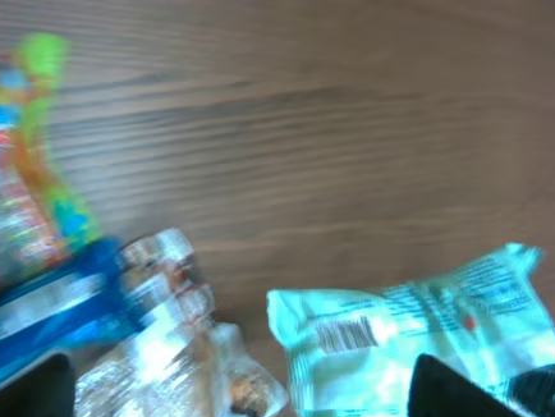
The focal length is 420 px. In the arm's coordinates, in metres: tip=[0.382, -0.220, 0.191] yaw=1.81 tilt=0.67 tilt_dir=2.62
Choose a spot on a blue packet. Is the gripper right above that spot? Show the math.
Blue packet: pixel (95, 320)
Going straight down, the gripper lands at: (101, 294)
Error right in the picture: about -0.003 m
Error up in the picture: about -0.014 m
Picture right, in the arm's axes = (cos(yaw), sin(yaw)) = (cos(1.81), sin(1.81)) = (-0.237, 0.972)
Picture up, in the arm's axes = (-sin(yaw), cos(yaw)) = (-0.972, -0.237)
Move = error right * picture right + error up * picture up = -0.003 * (-0.237, 0.972) + (-0.014) * (-0.972, -0.237) = (0.014, 0.000) m
Target = tip + move = (0.382, -0.220) + (0.014, 0.000) = (0.396, -0.220) m
Distance to move = sqrt(0.014^2 + 0.000^2) = 0.014 m
Lined up (within 0.02 m)? 0.014 < 0.02, so yes
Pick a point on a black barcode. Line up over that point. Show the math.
Black barcode: pixel (344, 334)
Going straight down, the gripper lands at: (101, 294)
Error right in the picture: about 0.074 m
Error up in the picture: about -0.007 m
Picture right, in the arm's axes = (cos(yaw), sin(yaw)) = (cos(1.81), sin(1.81)) = (-0.237, 0.972)
Picture up, in the arm's axes = (-sin(yaw), cos(yaw)) = (-0.972, -0.237)
Move = error right * picture right + error up * picture up = 0.074 * (-0.237, 0.972) + (-0.007) * (-0.972, -0.237) = (-0.011, 0.074) m
Target = tip + move = (0.382, -0.220) + (-0.011, 0.074) = (0.371, -0.146) m
Distance to move = sqrt((-0.011)^2 + 0.074^2) = 0.075 m
Lined up already (within 0.02 m)? 0.075 >= 0.02, so no
